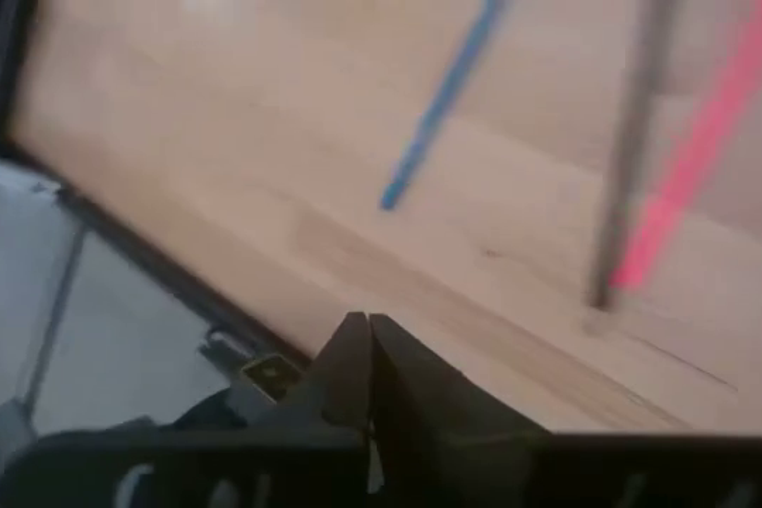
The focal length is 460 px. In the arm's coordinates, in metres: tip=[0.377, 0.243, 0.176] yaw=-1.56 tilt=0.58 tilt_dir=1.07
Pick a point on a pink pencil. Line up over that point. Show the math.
Pink pencil: at (741, 79)
Going straight down, the gripper lands at: (502, 264)
Gap right in the image ≈ 0.102 m
Gap up in the image ≈ 0.092 m
Image right, in the arm's axes = (cos(yaw), sin(yaw)) = (cos(-1.56), sin(-1.56)) = (0.011, -1.000)
Image up, in the arm's axes = (-sin(yaw), cos(yaw)) = (1.000, 0.011)
Move = gap right × image right + gap up × image up = 0.102 × (0.011, -1.000) + 0.092 × (1.000, 0.011) = (0.093, -0.101) m
Target = tip + move = (0.377, 0.243) + (0.093, -0.101) = (0.470, 0.142) m
Distance to move = √(0.093² + (-0.101)²) = 0.137 m
Lined up before the move (within 0.02 m)? 0.137 ≥ 0.02, so no
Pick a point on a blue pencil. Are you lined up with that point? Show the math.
Blue pencil: at (477, 37)
Going straight down, the gripper lands at: (502, 264)
Gap right in the image ≈ -0.019 m
Gap up in the image ≈ 0.132 m
Image right, in the arm's axes = (cos(yaw), sin(yaw)) = (cos(-1.56), sin(-1.56)) = (0.011, -1.000)
Image up, in the arm's axes = (-sin(yaw), cos(yaw)) = (1.000, 0.011)
Move = gap right × image right + gap up × image up = -0.019 × (0.011, -1.000) + 0.132 × (1.000, 0.011) = (0.132, 0.020) m
Target = tip + move = (0.377, 0.243) + (0.132, 0.020) = (0.509, 0.263) m
Distance to move = √(0.132² + 0.020²) = 0.134 m
Lined up (within 0.02 m)? 0.134 ≥ 0.02, so no
